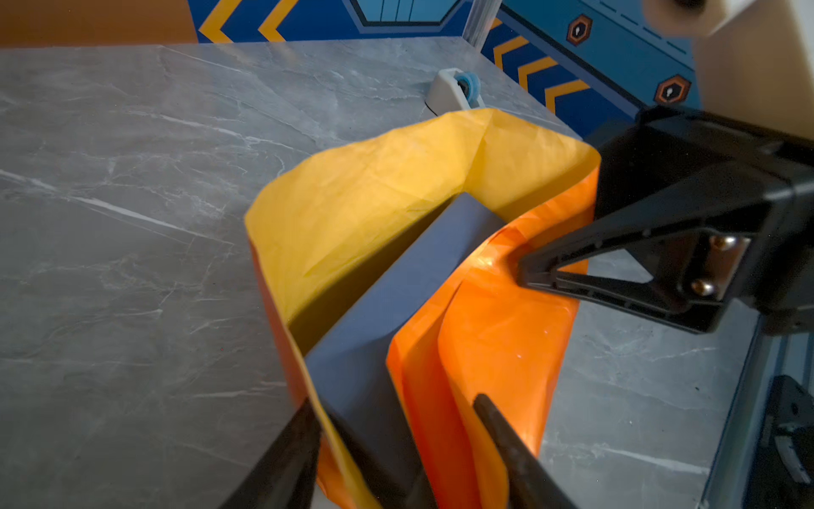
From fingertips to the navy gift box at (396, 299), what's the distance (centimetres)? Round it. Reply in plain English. From the fingertips, the distance to the navy gift box at (396, 299) comes to 4 centimetres.
